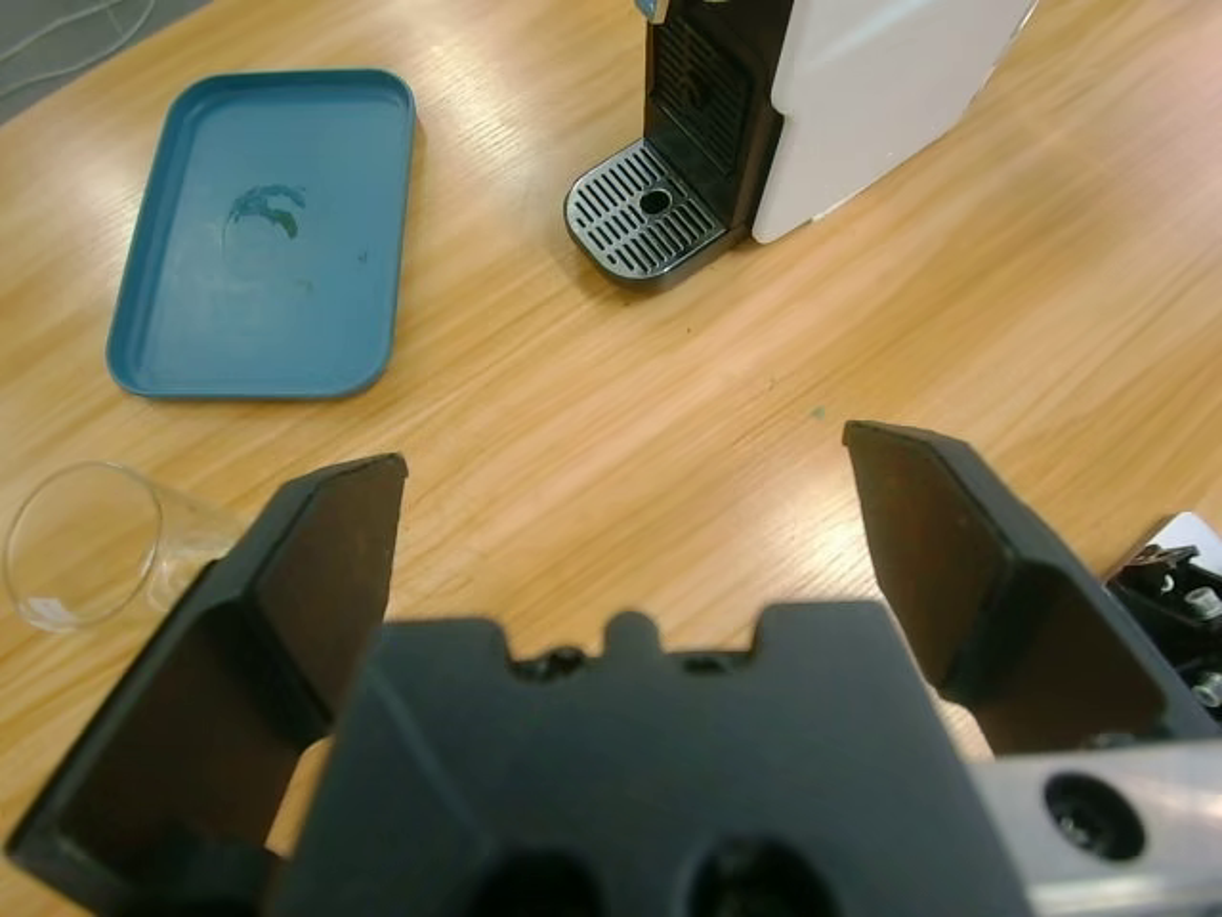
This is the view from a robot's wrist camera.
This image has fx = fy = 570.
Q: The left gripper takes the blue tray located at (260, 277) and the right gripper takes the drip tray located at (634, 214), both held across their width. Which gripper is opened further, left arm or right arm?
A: left arm
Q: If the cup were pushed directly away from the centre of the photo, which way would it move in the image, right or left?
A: left
